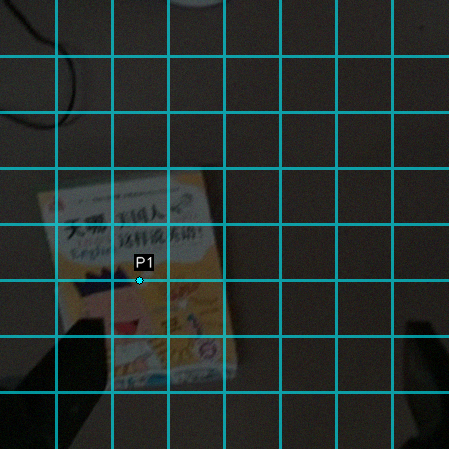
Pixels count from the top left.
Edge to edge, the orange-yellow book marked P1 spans 7 inches.
